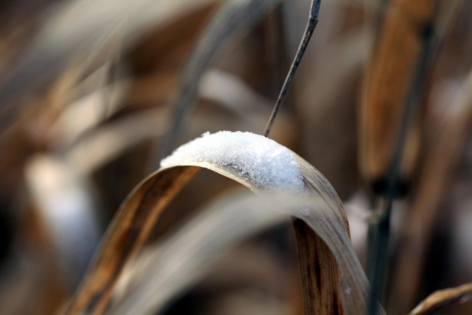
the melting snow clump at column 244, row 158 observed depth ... 10.7 cm
